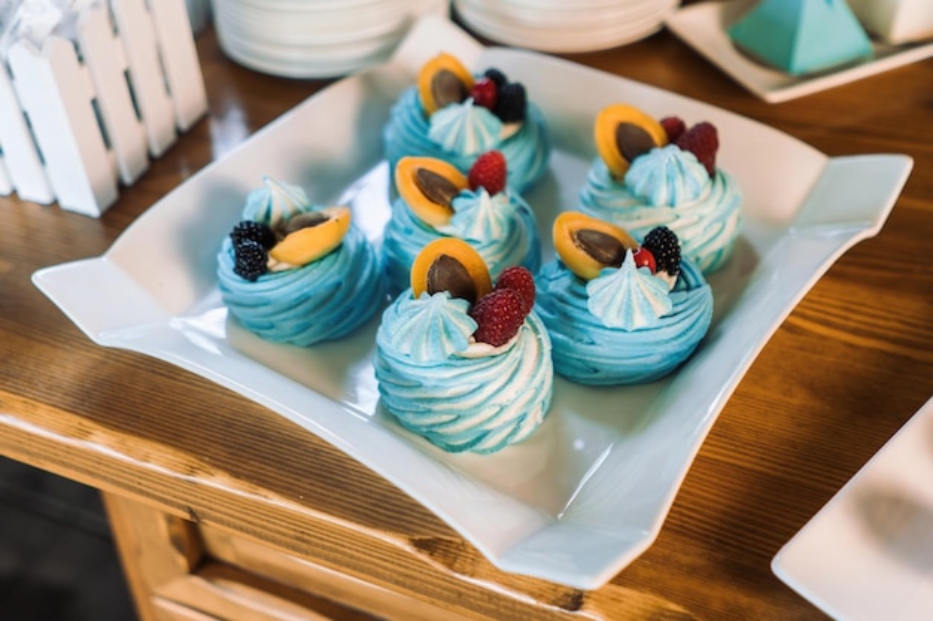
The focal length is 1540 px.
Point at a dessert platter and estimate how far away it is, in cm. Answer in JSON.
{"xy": [583, 428], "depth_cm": 63.0}
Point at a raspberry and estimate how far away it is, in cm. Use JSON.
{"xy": [498, 316], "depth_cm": 59.3}
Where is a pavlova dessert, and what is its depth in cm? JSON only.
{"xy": [464, 353], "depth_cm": 60.0}
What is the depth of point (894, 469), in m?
0.56
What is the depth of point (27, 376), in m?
0.62
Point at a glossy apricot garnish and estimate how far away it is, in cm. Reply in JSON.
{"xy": [589, 243], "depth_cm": 64.7}
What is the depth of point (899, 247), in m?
0.69
